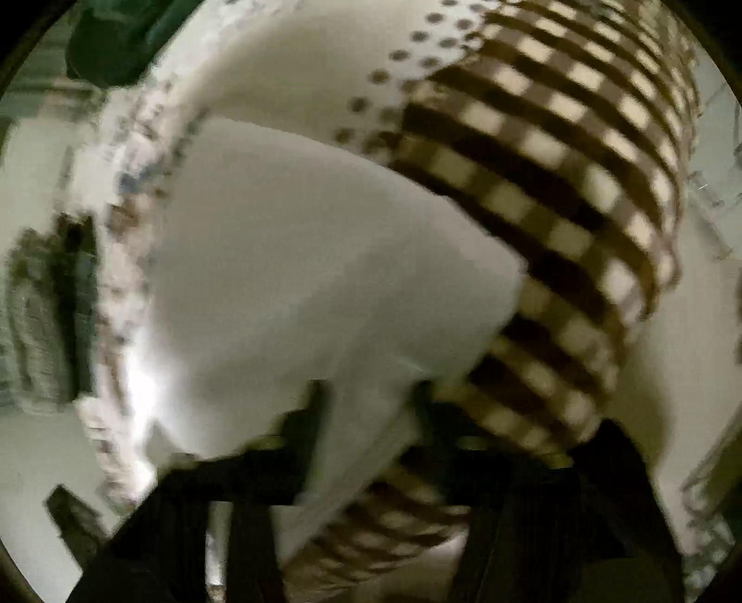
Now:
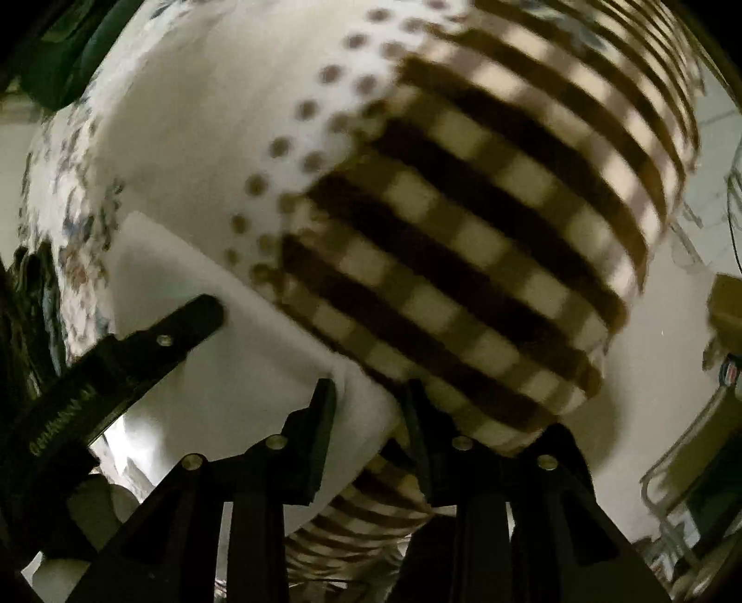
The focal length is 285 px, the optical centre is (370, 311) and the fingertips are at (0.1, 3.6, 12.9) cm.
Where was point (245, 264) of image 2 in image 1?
[358, 138]
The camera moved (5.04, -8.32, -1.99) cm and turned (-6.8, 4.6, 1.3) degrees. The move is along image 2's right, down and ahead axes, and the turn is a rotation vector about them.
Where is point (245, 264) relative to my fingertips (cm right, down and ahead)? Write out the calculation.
Same point in image 1: (358, 138)
Lens distortion: too large to triangulate
Estimated depth ≈ 14.0 cm
Right of the camera ≈ -6.7 cm
Down from the camera ≈ -2.5 cm
Offset = (right, down, depth) - fingertips = (-6.7, -2.5, 14.0) - (0.1, 3.6, 12.9) = (-6.8, -6.1, 1.1) cm
Between the fingers? no
